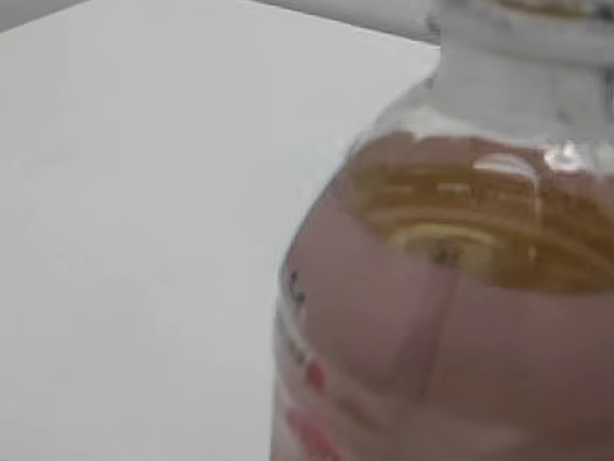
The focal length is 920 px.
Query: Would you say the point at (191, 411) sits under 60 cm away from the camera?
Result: Yes
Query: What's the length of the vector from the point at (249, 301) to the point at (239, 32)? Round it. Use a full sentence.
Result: In the real scene, the point at (249, 301) and the point at (239, 32) are separated by 0.33 m, point to point.
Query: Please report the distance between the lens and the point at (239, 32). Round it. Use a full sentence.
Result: Seen from the camera, the point at (239, 32) lies at a depth of 0.65 m.
